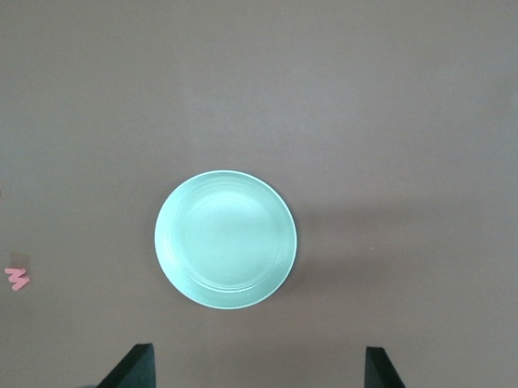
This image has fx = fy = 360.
1. With the gripper opened to 8.7 cm, will the green plate fit between the fingers?
No
2. Need depth of the green plate from the camera. Answer in centimeters.
52.1 cm from the camera.
